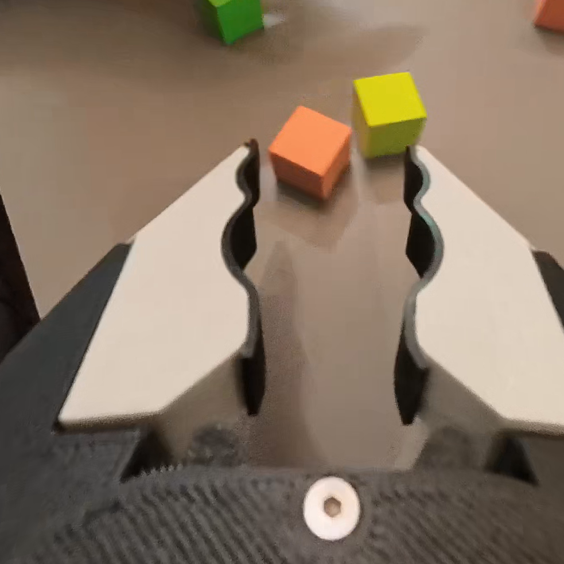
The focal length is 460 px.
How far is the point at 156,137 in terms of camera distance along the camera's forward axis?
21.5 centimetres

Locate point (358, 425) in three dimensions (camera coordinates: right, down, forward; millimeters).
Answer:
(28, 48, 172)

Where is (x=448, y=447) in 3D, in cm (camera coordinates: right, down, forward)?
(2.2, 2.0, 6.2)

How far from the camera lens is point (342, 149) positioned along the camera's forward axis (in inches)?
7.07

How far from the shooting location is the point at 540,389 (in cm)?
6.7

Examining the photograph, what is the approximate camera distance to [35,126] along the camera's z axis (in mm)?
222

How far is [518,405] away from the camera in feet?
0.215

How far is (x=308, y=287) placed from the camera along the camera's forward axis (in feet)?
0.617

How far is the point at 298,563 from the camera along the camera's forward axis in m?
0.052

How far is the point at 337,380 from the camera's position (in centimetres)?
17.7

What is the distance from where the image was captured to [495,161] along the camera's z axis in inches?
7.72

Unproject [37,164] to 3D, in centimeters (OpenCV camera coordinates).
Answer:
(-10.9, -5.5, 21.6)
